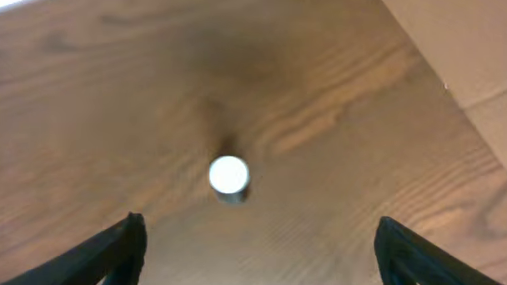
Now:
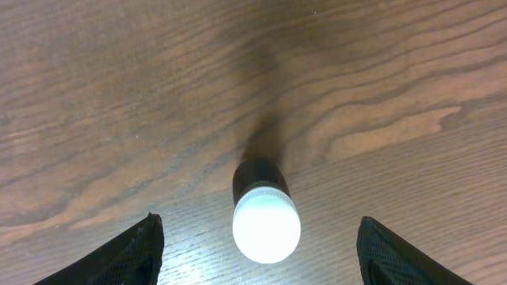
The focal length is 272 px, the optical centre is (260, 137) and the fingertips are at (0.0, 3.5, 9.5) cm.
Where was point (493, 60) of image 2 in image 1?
[352, 76]
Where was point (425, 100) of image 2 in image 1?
[320, 108]
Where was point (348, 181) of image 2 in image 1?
[289, 166]
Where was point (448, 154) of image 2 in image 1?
[344, 136]
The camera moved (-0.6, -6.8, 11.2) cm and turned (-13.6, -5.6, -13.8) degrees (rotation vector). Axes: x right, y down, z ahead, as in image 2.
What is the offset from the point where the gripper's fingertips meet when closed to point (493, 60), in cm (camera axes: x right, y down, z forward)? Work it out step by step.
Same point in image 1: (352, 76)
Lens distortion: small
With the camera's turn undone = (352, 76) rotated by (13.6, 5.6, 13.8) degrees = (413, 30)
Parallax in x = 413 - 493 = -80 px
Pixels from centre = 413 - 260 = 153 px
Depth = (focal length * move right - pixels from centre * move ahead) / parallax = (272 * (-0.6) - 153 * 11.2) / (-80) = (-163.2 - 1713.6) / (-80) = -1876.8 / (-80) = 23.5 cm
Right of the camera ≈ 20.5 cm
Down from the camera ≈ -6.8 cm
From the fingertips = (right, down, depth) - fingertips = (20.5, -6.8, 23.5) - (0.0, 3.5, 9.5) = (20.5, -10.3, 14.0) cm
Between the fingers? no
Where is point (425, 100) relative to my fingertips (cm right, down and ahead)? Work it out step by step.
Same point in image 1: (320, 108)
Lens distortion: small
With the camera's turn undone = (320, 108) rotated by (13.6, 5.6, 13.8) degrees = (366, 59)
Parallax in x = 366 - 425 = -59 px
Pixels from centre = 366 - 260 = 106 px
Depth = (focal length * move right - pixels from centre * move ahead) / parallax = (272 * (-0.6) - 106 * 11.2) / (-59) = (-163.2 - 1187.2) / (-59) = -1350.4 / (-59) = 22.9 cm
Right of the camera ≈ 14.1 cm
Down from the camera ≈ -3.2 cm
From the fingertips = (right, down, depth) - fingertips = (14.1, -3.2, 22.9) - (0.0, 3.5, 9.5) = (14.1, -6.7, 13.4) cm
Between the fingers? no
